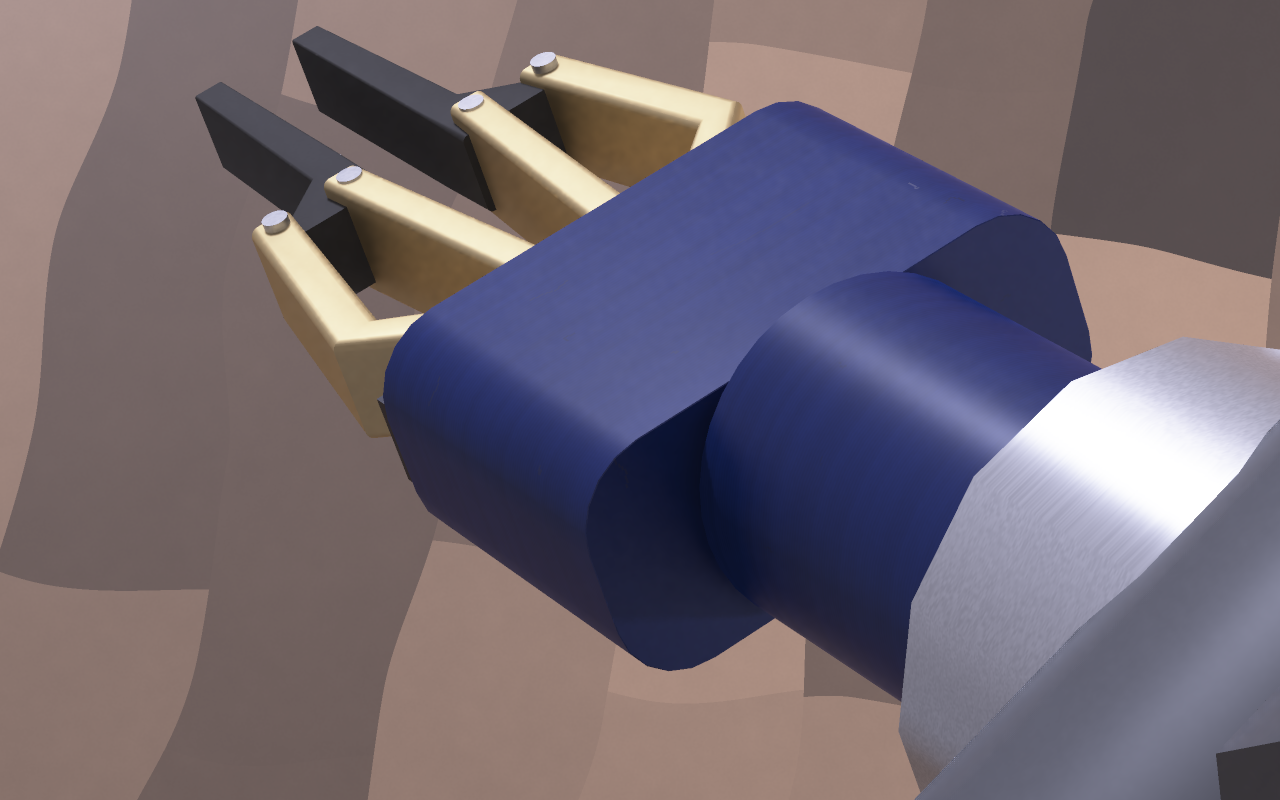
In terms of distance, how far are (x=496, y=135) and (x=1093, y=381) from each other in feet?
0.628

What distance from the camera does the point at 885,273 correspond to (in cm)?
71.4

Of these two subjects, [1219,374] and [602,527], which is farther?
[602,527]

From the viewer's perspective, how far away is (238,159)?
858 mm

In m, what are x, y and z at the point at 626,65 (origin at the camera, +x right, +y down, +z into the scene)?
(-0.004, -0.087, 1.269)

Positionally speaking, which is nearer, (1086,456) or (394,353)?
(1086,456)

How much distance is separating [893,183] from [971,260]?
22 mm

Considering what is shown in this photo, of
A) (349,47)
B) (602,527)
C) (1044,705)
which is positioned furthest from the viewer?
(349,47)

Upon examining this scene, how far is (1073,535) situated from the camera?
62.4 cm

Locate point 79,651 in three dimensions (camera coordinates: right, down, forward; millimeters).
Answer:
(-140, 63, 1222)

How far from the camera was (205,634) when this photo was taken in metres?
1.224

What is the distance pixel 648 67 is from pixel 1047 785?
2.309 ft

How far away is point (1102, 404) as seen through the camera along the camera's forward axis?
0.639 metres

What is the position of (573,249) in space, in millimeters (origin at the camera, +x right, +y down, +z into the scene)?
(-10, -23, 754)

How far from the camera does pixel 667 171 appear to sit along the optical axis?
0.766 metres

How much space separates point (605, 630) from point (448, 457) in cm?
4.0

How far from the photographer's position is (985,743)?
1.977ft

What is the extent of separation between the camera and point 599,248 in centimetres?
75.2

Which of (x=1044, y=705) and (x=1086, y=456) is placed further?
(x=1086, y=456)

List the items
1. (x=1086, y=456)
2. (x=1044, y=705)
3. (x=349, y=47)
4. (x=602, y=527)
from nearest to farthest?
(x=1044, y=705) < (x=1086, y=456) < (x=602, y=527) < (x=349, y=47)

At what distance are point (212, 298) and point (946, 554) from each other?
24.72 inches

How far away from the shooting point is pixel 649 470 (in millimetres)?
708

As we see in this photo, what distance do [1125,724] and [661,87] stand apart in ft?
0.836
